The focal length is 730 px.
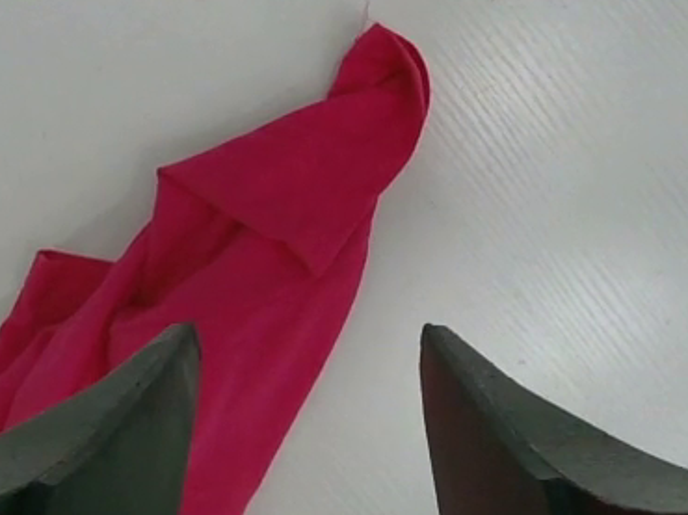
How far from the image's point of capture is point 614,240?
38.0 centimetres

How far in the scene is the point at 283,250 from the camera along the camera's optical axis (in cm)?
35.2

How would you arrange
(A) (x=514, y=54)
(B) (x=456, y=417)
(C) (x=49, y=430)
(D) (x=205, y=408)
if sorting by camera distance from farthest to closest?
(A) (x=514, y=54)
(D) (x=205, y=408)
(B) (x=456, y=417)
(C) (x=49, y=430)

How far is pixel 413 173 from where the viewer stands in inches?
14.67

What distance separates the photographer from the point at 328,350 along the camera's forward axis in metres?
0.374

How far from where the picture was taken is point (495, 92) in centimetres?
37.0

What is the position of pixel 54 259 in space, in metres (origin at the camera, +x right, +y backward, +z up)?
(-0.147, -0.363, -0.001)

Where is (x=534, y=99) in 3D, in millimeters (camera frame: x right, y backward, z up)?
(96, -371, 80)

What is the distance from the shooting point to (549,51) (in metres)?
0.369

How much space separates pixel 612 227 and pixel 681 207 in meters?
0.037

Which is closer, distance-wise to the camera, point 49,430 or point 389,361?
point 49,430

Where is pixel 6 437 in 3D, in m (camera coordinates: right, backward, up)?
(-0.041, -0.086, -0.022)

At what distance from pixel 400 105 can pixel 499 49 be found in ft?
0.200

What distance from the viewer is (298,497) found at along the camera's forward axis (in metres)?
0.386

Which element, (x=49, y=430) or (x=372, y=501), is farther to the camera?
(x=372, y=501)

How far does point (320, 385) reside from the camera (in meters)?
0.381

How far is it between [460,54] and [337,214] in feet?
0.336

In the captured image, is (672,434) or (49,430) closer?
(49,430)

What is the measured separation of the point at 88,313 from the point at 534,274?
0.223 m

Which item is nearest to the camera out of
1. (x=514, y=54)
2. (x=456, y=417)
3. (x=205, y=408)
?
(x=456, y=417)

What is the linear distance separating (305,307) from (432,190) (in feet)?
0.287

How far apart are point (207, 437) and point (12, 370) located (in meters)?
0.101

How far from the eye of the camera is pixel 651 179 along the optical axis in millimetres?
377
